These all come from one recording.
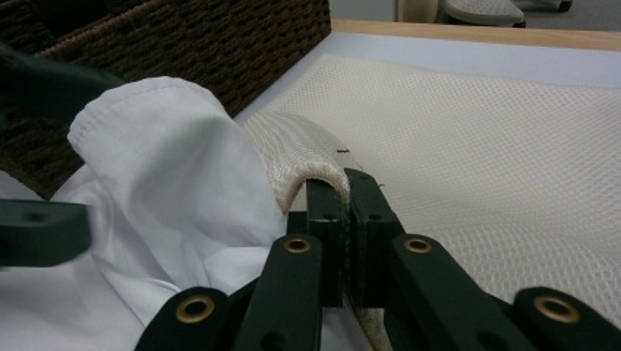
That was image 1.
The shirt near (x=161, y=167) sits 10 cm from the camera.
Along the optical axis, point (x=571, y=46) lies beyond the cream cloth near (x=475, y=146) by 9 cm.
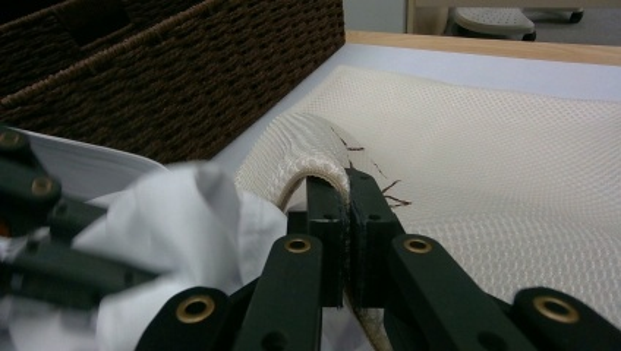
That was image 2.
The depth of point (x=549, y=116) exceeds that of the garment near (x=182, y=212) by 17 cm.
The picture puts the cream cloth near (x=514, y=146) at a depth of 24 cm.
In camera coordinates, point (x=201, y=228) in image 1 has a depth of 11 cm.
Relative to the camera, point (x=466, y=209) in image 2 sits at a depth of 21 cm.
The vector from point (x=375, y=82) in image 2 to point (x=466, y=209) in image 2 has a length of 18 cm.
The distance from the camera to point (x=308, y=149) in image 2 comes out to 13 cm.
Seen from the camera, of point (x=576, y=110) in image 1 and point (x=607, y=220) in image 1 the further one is point (x=576, y=110) in image 1.
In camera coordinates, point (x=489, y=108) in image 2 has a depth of 28 cm.
